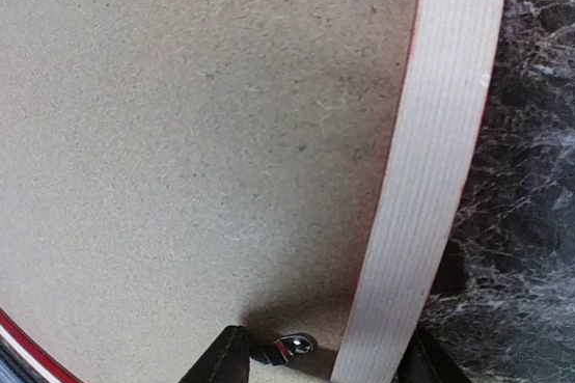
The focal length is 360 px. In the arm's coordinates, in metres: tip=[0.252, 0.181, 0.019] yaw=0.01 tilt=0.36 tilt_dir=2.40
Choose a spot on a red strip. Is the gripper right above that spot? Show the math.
Red strip: at (47, 362)
Going straight down, the gripper lands at: (325, 337)
Gap right in the picture ≈ -0.173 m
Gap up in the picture ≈ -0.079 m
Picture right, in the arm's axes = (cos(yaw), sin(yaw)) = (cos(0.01), sin(0.01)) = (1.000, 0.010)
Picture up, in the arm's axes = (-sin(yaw), cos(yaw)) = (-0.010, 1.000)
Move = gap right × picture right + gap up × picture up = -0.173 × (1.000, 0.010) + (-0.079) × (-0.010, 1.000) = (-0.172, -0.081) m
Goal = tip + move = (0.252, 0.181) + (-0.172, -0.081) = (0.080, 0.100) m
Length of the move = √((-0.172)² + (-0.081)²) = 0.190 m
Lined up (within 0.02 m)? 0.190 ≥ 0.02, so no
